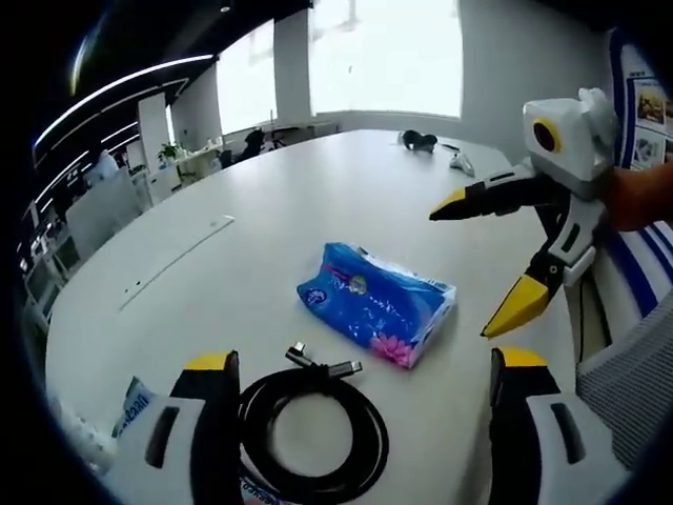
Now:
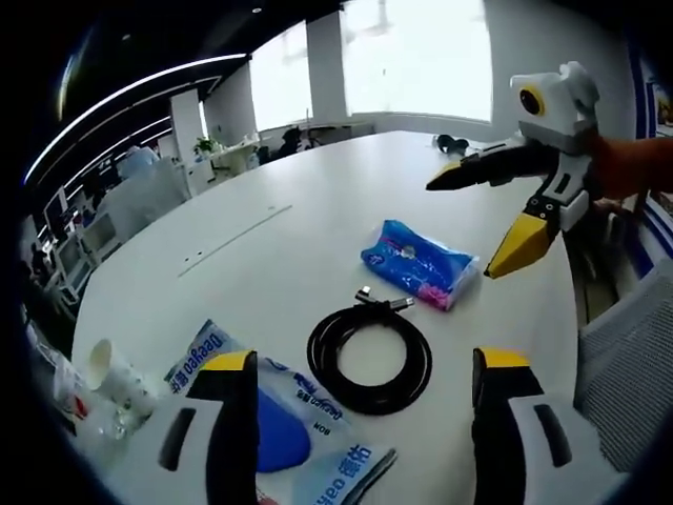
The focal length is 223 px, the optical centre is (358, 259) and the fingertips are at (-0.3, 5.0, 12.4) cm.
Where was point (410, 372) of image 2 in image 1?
[359, 459]
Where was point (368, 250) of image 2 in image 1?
[306, 284]
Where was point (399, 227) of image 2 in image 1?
[344, 253]
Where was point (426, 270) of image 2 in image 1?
[382, 312]
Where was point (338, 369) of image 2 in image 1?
[270, 451]
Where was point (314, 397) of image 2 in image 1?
[247, 481]
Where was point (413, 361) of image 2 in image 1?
[362, 446]
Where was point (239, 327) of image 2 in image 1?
[164, 383]
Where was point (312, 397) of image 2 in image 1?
[244, 481]
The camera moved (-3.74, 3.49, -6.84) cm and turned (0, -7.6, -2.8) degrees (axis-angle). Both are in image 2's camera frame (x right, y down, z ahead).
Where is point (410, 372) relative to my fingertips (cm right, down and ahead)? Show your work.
In image 1: (359, 459)
Lens distortion: too large to triangulate
Depth ≈ 16.9 cm
Right of the camera ≈ 4.5 cm
Down from the camera ≈ 9.7 cm
From the fingertips = (right, down, depth) - fingertips = (4.5, 9.7, 16.9) - (-0.3, 5.0, 12.4) = (4.8, 4.7, 4.5) cm
Would the fingertips close on that exact spot? no
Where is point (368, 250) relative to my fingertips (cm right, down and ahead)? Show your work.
In image 1: (306, 284)
Lens distortion: small
With the camera's turn undone = (306, 284) rotated by (0, 7.6, 2.8) degrees = (335, 282)
Parallax in x = 335 - 368 = -33 px
Pixels from centre = 335 - 358 = -23 px
Depth = (focal length · move right - pixels from centre · move ahead) / parallax = (223 · (-3.74) - (-23) · (-6.84)) / (-33) = (-834.02 - 157.32) / (-33) = -991.34 / (-33) = 30.0 cm
Right of the camera = (x - centre x) · depth / focal length = (368 - 358) · 30.0 / 223 = 1.3 cm
Down from the camera = (y - centre y) · depth / focal length = (250 - 259) · 30.0 / 223 = -1.2 cm
From the fingertips = (right, down, depth) - fingertips = (1.3, -1.2, 30.0) - (-0.3, 5.0, 12.4) = (1.6, -6.2, 17.6) cm
Would the fingertips close on that exact spot? no
